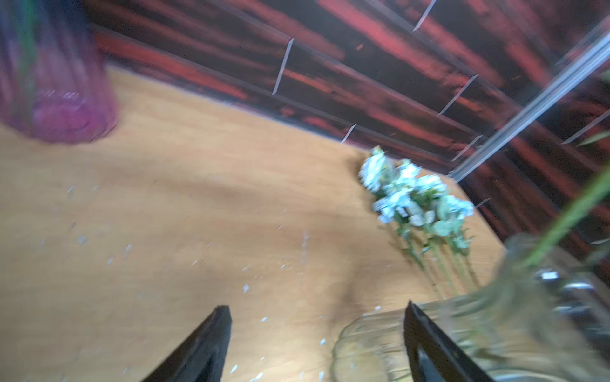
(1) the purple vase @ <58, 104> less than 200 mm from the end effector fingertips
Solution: no
